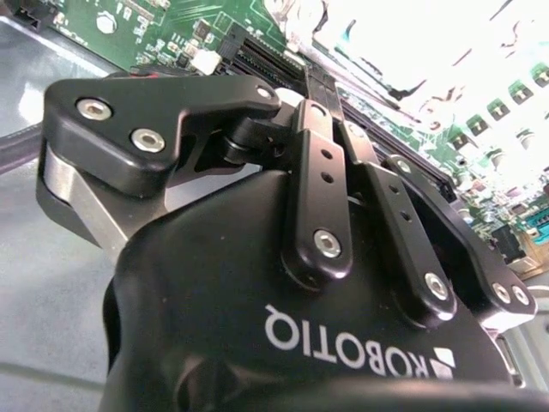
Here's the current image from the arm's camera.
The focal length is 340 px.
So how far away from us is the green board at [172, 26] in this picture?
Approx. 12.6 centimetres
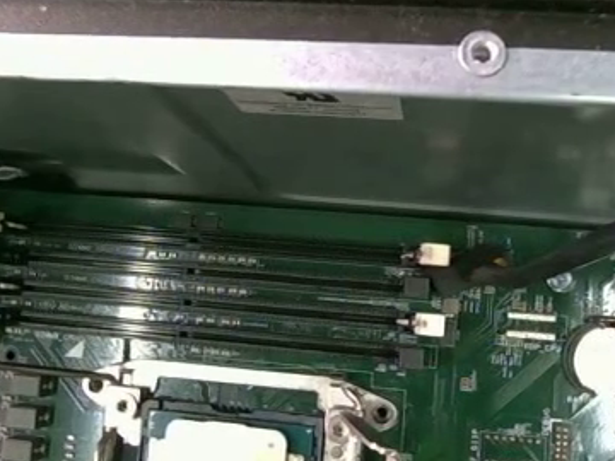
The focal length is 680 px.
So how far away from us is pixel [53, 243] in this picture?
Approx. 22.7 centimetres
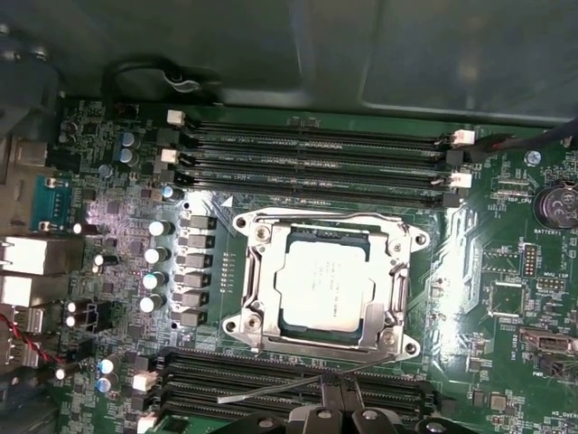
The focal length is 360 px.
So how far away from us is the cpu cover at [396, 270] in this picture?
Approx. 17.9 centimetres
